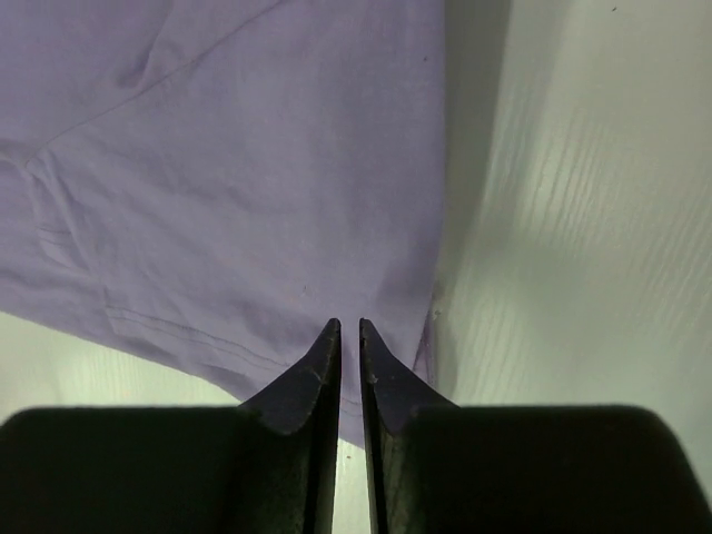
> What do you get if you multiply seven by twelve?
Eighty-four
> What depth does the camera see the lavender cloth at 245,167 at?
Looking through the camera, the lavender cloth at 245,167 is about 19.4 centimetres away.
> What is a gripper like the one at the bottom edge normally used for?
Grasping and holding objects
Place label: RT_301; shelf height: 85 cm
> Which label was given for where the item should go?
RT_301
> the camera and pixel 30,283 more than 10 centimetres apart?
Yes
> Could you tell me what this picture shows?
A robot gripper's two dark fingers are over a piece of purple fabric with stitched seams, lying on a pale surface.
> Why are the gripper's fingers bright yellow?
They aren't yellow; the gripper's fingers are black or very dark.
